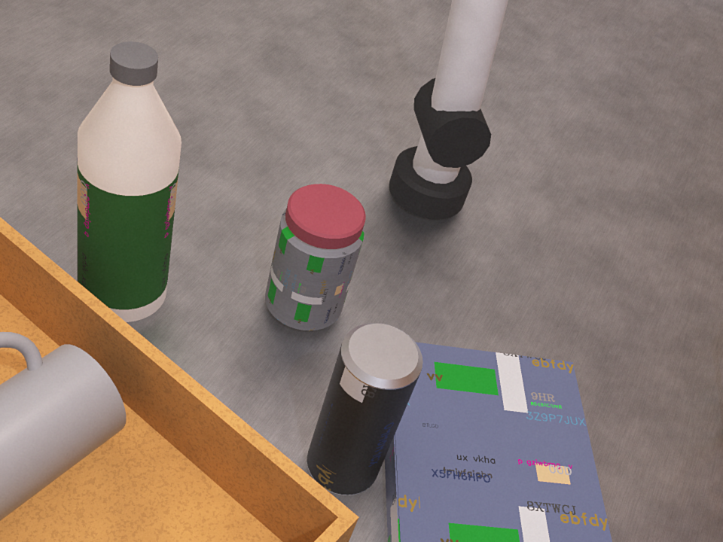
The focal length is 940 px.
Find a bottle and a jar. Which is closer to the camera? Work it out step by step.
Bottle: pixel (127, 188), depth: about 63.8 cm
Jar: pixel (315, 257), depth: about 70.3 cm
Depths: 63.8 < 70.3
Closer to the camera: bottle
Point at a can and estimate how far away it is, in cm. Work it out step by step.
Location: (363, 407)
Opposite edges: (325, 397), (399, 421)
Apparent span = sqrt((399 - 325)^2 + (421 - 397)^2) = 78 px
True span: about 5.1 cm
Depth = focal length * true span / apparent span = 940 * 5.1 / 78 = 61.5 cm
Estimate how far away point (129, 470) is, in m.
0.645
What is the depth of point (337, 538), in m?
0.563
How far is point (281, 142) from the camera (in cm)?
93.1
